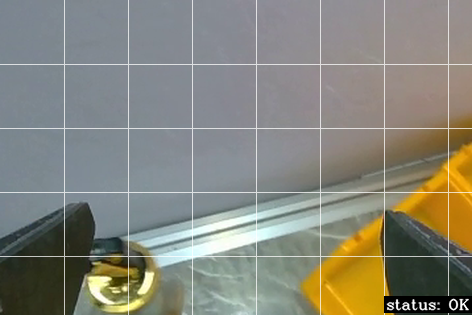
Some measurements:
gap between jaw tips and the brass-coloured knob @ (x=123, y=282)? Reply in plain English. Measured at the fingertips, my distance to the brass-coloured knob @ (x=123, y=282) is 4 inches.
